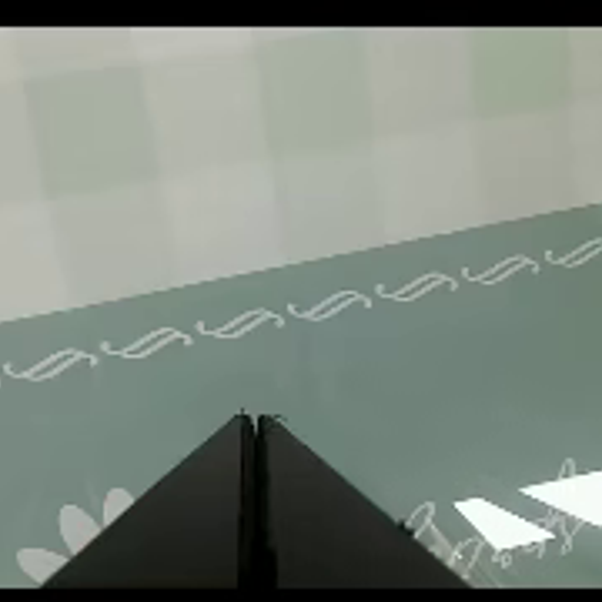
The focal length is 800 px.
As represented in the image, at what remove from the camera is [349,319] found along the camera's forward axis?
1.025 ft

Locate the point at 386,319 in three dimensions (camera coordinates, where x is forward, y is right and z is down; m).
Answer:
(0.316, 0.033, 0.007)

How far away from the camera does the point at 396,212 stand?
0.31m

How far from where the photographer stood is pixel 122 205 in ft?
0.92

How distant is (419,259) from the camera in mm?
315

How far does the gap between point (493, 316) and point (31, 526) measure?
0.20 meters

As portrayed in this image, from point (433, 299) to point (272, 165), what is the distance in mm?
84

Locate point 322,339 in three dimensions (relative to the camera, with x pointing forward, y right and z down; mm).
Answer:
(311, 8, 15)

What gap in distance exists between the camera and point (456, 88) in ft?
1.00

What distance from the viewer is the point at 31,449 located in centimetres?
29.0

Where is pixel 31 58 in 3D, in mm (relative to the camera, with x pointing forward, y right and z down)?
(262, -88, -80)

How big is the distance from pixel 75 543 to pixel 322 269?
141 millimetres

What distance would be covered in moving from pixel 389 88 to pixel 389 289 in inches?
2.96

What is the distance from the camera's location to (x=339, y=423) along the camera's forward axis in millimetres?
320

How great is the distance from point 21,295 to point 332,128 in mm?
126

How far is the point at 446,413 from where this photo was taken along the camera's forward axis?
1.089ft

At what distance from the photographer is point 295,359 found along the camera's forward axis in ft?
1.02

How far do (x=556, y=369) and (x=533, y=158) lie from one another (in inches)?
3.49
